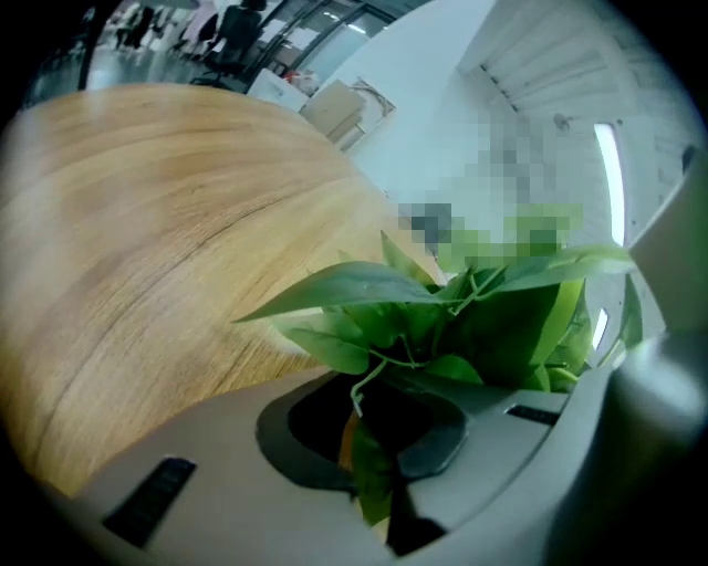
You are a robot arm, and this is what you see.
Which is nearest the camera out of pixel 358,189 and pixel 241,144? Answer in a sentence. That would be pixel 241,144.
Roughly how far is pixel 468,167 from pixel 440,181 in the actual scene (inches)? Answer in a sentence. The distance is about 20.7 inches.
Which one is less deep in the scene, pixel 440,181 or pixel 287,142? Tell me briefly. Pixel 287,142.
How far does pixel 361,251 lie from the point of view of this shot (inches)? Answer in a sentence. Pixel 361,251 sits about 11.4 inches away.
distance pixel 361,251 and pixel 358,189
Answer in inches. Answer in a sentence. They're about 13.0 inches apart.
